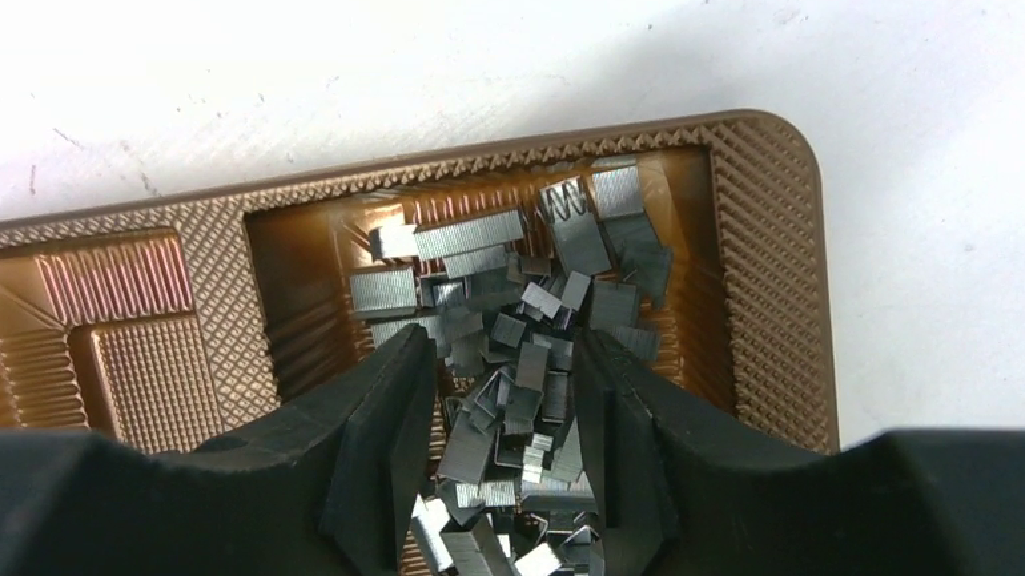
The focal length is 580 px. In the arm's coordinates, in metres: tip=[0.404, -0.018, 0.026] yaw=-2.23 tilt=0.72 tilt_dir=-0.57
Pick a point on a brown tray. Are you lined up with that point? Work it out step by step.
Brown tray: at (152, 314)
Where the gripper would land, going straight down: (506, 328)
Gap right in the picture ≈ -0.106 m
Gap up in the picture ≈ 0.000 m
Picture right, in the arm's axes = (cos(yaw), sin(yaw)) = (cos(-2.23), sin(-2.23)) = (-0.612, -0.790)
Picture up, in the arm's axes = (-sin(yaw), cos(yaw)) = (0.790, -0.612)
Move = gap right × picture right + gap up × picture up = -0.106 × (-0.612, -0.790) + 0.000 × (0.790, -0.612) = (0.065, 0.084) m
Target = tip + move = (0.404, -0.018) + (0.065, 0.084) = (0.469, 0.066) m
Distance to move = √(0.065² + 0.084²) = 0.106 m
Lined up (within 0.02 m)? 0.106 ≥ 0.02, so no
